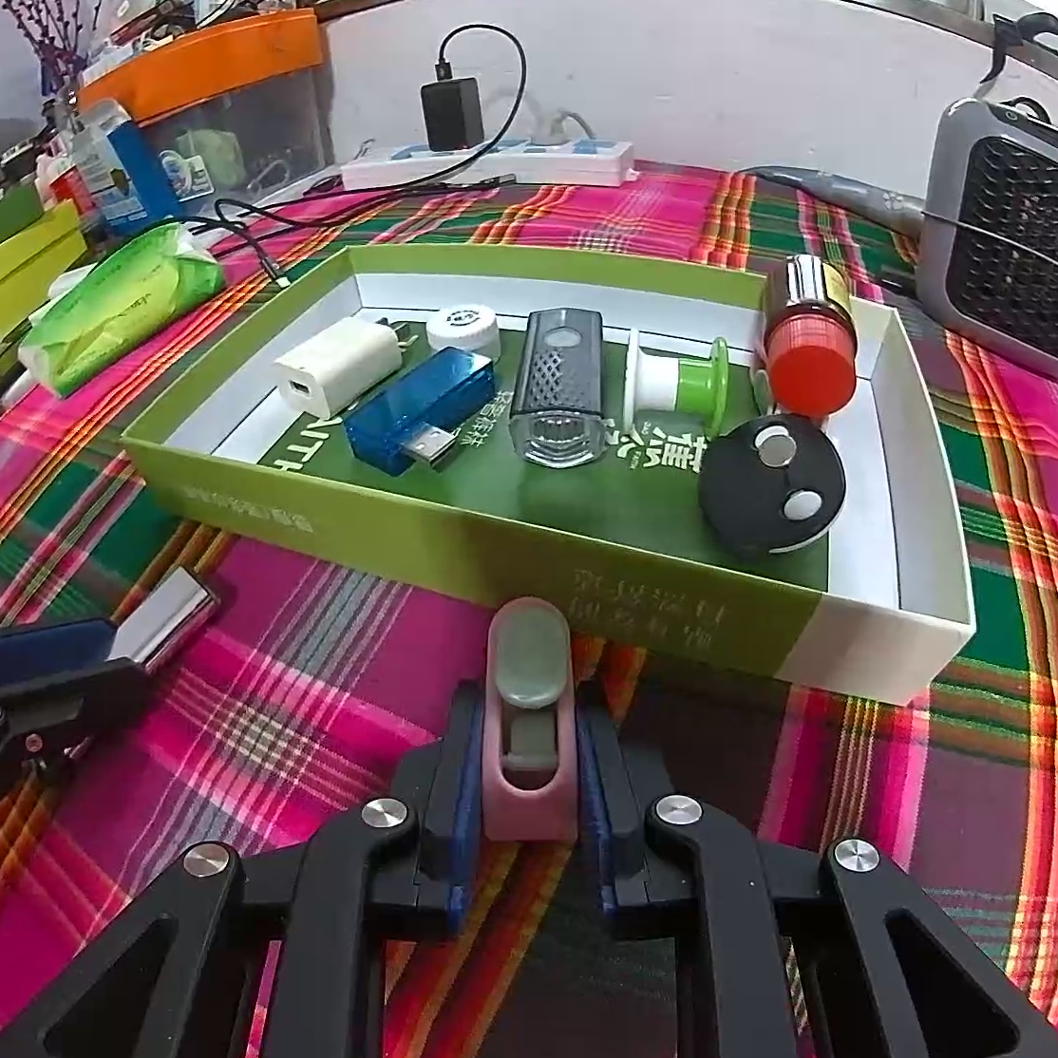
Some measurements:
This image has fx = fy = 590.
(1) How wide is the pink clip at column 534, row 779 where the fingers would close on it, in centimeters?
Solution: 1.7 cm
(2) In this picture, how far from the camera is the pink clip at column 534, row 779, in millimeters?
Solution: 105 mm
